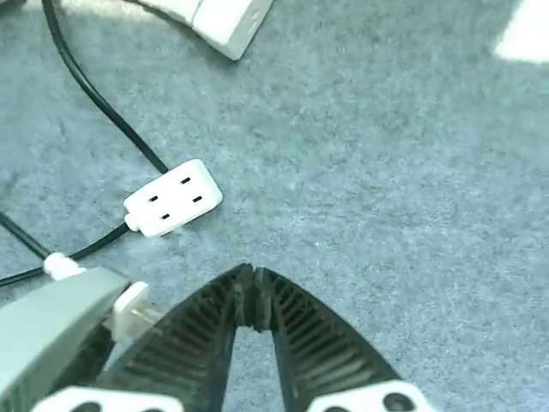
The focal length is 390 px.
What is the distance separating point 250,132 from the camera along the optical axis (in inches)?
8.99

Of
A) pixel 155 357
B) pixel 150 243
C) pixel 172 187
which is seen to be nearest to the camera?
pixel 155 357

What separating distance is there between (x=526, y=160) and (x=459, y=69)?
2.69 inches

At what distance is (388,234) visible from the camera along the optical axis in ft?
0.792

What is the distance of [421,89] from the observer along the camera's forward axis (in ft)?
0.733

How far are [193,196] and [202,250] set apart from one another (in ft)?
0.143

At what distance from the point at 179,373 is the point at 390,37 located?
20.5 cm

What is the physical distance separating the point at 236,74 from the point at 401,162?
11.0cm

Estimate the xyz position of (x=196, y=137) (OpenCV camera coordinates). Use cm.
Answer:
(-5.3, -4.1, 22.9)

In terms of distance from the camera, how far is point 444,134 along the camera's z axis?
22.9 centimetres

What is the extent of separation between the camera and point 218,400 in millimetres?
86

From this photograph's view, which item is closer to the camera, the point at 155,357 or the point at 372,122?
the point at 155,357

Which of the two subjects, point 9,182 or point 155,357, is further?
point 9,182

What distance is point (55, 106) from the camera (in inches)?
8.86

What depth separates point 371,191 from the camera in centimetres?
23.5

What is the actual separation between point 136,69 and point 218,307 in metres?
0.171

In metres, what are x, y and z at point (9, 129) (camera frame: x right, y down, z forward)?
(-0.162, -0.045, 0.228)

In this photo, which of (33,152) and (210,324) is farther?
(33,152)

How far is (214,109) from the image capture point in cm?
22.6

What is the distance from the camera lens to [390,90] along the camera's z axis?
0.733ft

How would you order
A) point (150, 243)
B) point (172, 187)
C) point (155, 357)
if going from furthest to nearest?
point (150, 243), point (172, 187), point (155, 357)

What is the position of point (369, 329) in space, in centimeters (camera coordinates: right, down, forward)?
(5.6, 8.1, 25.5)

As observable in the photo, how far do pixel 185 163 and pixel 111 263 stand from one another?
0.087 m
